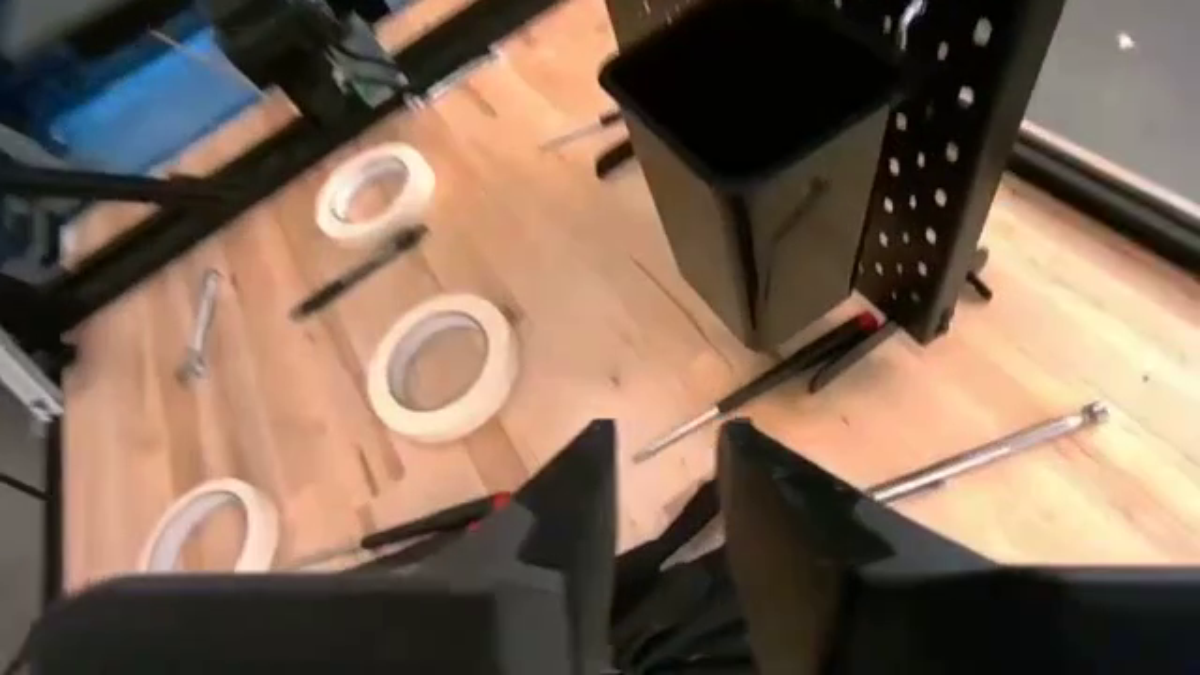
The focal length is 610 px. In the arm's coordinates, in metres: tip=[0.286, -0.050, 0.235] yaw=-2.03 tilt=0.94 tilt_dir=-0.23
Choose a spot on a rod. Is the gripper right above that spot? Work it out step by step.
Rod: pixel (987, 456)
Where the gripper would land: (772, 618)
Error right in the image ≈ 0.122 m
Error up in the image ≈ 0.075 m
Image right, in the arm's axes = (cos(yaw), sin(yaw)) = (cos(-2.03), sin(-2.03)) = (-0.443, -0.896)
Image up, in the arm's axes = (-sin(yaw), cos(yaw)) = (0.896, -0.443)
Move = error right × image right + error up × image up = 0.122 × (-0.443, -0.896) + 0.075 × (0.896, -0.443) = (0.013, -0.143) m
New position = tip + move = (0.286, -0.050) + (0.013, -0.143) = (0.299, -0.193) m
Distance to move = √(0.013² + (-0.143)²) = 0.144 m
Lined up (within 0.02 m)? 0.144 ≥ 0.02, so no
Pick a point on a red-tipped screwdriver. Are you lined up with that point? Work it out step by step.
Red-tipped screwdriver: pixel (760, 385)
Where the gripper would land: (772, 618)
Error right in the image ≈ 0.010 m
Error up in the image ≈ 0.132 m
Image right, in the arm's axes = (cos(yaw), sin(yaw)) = (cos(-2.03), sin(-2.03)) = (-0.443, -0.896)
Image up, in the arm's axes = (-sin(yaw), cos(yaw)) = (0.896, -0.443)
Move = error right × image right + error up × image up = 0.010 × (-0.443, -0.896) + 0.132 × (0.896, -0.443) = (0.114, -0.067) m
New position = tip + move = (0.286, -0.050) + (0.114, -0.067) = (0.400, -0.117) m
Distance to move = √(0.114² + (-0.067)²) = 0.132 m
Lined up (within 0.02 m)? 0.132 ≥ 0.02, so no
